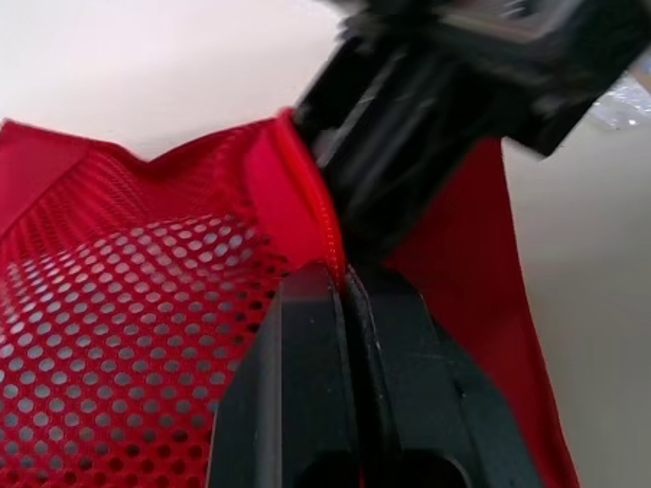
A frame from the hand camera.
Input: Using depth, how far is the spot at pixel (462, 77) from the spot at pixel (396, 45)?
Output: 1.6 cm.
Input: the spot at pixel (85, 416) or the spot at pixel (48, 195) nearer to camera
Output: The spot at pixel (85, 416).
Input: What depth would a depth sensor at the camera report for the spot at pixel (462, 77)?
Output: 10.5 cm.
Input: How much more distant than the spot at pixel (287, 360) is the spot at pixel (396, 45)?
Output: 4.6 cm.
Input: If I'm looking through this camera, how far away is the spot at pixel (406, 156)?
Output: 10.9 cm.
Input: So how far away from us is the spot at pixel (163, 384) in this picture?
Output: 11.1 cm.
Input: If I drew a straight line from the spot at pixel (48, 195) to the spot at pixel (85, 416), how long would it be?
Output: 10.5 cm.
